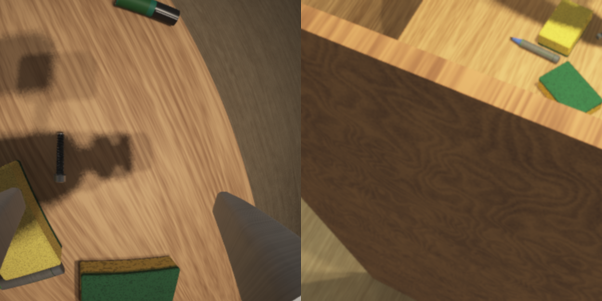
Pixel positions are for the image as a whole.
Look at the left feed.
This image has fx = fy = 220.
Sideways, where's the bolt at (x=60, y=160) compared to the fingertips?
5.8 cm left
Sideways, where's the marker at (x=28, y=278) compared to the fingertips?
10.1 cm left
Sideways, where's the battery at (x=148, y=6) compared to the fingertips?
2.6 cm right
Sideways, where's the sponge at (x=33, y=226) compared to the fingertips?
7.7 cm left
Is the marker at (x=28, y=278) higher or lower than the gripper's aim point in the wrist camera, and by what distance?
14.4 cm down
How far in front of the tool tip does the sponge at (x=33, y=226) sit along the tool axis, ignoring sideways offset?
4.3 cm
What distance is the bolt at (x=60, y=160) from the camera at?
19.6 cm
